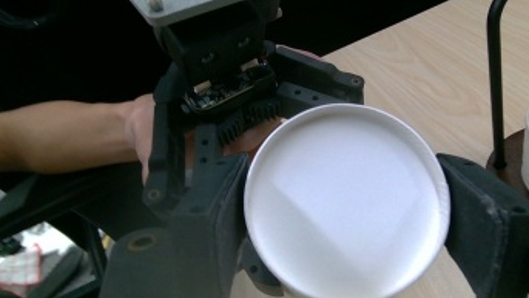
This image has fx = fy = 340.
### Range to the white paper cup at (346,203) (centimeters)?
8.5 cm.

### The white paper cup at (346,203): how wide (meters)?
0.050 m.

